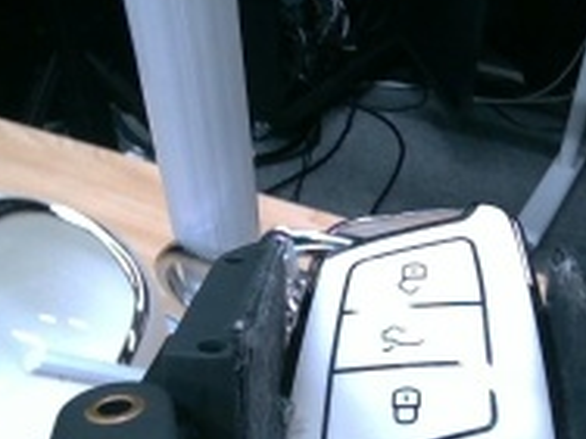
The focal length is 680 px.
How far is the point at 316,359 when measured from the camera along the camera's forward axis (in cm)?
9.9

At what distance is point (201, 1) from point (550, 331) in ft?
0.27

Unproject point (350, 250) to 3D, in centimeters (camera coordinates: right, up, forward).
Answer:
(1.1, -0.6, 13.0)

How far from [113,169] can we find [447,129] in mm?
1432

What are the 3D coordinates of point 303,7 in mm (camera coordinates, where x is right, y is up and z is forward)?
(34, 541, 1791)

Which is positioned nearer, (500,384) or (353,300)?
(500,384)

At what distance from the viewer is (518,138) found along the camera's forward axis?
1.80 meters

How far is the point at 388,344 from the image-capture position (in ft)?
0.32

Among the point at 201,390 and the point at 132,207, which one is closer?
the point at 201,390

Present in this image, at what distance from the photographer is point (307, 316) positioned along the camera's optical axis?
0.11 meters

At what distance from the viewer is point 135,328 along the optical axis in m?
0.29

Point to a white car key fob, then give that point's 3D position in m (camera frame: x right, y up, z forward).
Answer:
(409, 437), at (0.015, -0.028, 0.085)

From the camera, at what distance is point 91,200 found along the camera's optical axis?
530 mm

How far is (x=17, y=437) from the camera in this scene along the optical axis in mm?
335

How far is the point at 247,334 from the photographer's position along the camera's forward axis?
80 mm

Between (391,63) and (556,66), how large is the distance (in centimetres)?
48.0

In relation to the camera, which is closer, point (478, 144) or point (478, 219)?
point (478, 219)

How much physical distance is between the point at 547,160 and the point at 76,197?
1444 mm

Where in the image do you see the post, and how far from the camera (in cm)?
[188,104], 13.3 cm
